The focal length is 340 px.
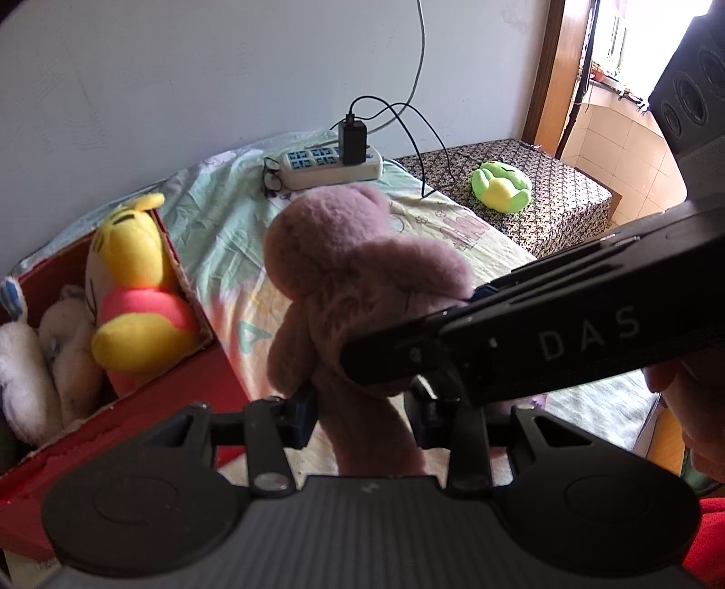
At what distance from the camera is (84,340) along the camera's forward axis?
18.0cm

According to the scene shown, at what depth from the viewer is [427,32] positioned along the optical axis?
657mm

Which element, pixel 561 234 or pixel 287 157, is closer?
pixel 287 157

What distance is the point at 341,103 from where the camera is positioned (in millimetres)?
684

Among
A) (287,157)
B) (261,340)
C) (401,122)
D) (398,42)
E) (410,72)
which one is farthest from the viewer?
(401,122)

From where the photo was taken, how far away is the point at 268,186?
49.2 cm

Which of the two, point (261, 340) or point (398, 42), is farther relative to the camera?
point (398, 42)

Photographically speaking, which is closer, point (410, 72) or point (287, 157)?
point (287, 157)

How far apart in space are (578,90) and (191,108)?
157.7 cm

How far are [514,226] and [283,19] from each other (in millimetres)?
667

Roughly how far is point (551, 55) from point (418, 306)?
4.630 feet

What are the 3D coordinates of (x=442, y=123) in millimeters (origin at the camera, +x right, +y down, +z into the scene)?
(212, -547, 919)

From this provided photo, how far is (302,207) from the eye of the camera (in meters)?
0.140

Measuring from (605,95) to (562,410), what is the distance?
7.435 ft

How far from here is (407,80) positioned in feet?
2.426

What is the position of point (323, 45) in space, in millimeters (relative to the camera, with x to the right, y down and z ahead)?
(-105, -540, 555)

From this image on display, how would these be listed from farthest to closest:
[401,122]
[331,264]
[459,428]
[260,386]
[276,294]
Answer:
1. [401,122]
2. [276,294]
3. [260,386]
4. [331,264]
5. [459,428]

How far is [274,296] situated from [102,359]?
0.759 ft

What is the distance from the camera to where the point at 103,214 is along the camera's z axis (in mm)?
454

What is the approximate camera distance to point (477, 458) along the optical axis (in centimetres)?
6.9

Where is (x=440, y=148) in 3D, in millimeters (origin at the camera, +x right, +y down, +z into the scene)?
(212, -485, 980)

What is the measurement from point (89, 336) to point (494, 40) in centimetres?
120.6

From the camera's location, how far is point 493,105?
992 millimetres
